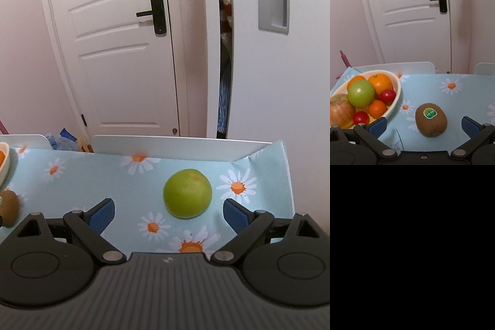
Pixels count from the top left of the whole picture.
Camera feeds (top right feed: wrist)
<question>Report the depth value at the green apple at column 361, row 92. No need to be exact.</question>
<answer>8 inches from the camera.</answer>
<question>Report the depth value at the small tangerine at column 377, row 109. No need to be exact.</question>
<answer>9 inches from the camera.</answer>
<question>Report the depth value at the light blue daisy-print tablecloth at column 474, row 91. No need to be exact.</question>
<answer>10 inches from the camera.</answer>
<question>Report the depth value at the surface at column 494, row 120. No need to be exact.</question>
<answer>7 inches from the camera.</answer>
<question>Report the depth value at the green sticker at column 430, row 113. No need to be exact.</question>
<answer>7 inches from the camera.</answer>
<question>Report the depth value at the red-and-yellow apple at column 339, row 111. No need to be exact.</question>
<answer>7 inches from the camera.</answer>
